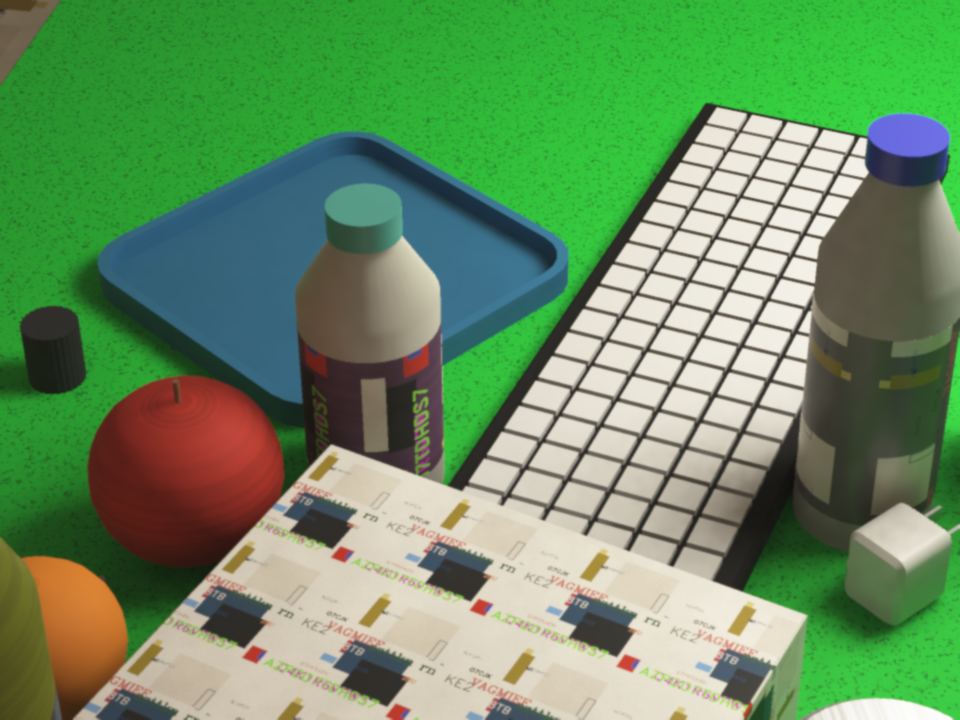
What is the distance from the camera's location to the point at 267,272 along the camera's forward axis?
1.07m

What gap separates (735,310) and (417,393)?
186 mm

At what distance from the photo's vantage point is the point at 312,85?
120.9 centimetres

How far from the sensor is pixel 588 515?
90.6 centimetres

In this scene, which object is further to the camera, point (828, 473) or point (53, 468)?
point (53, 468)

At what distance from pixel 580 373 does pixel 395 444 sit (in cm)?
11.0

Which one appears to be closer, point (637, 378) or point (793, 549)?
point (793, 549)

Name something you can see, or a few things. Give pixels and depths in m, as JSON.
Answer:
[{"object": "tray", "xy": [273, 229], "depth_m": 1.095}]

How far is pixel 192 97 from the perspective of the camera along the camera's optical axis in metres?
1.20

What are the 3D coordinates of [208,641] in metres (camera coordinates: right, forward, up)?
(-0.097, 0.795, -0.100)

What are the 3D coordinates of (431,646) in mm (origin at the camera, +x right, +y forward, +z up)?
(-17, 792, -102)

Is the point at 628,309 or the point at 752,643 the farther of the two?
the point at 628,309

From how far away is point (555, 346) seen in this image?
1000 millimetres

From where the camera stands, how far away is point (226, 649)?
79.2 centimetres

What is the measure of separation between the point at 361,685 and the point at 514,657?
0.06 m

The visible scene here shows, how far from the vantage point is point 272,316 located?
3.406 feet

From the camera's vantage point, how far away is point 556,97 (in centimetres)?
119.7

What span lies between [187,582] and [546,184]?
32.7 centimetres
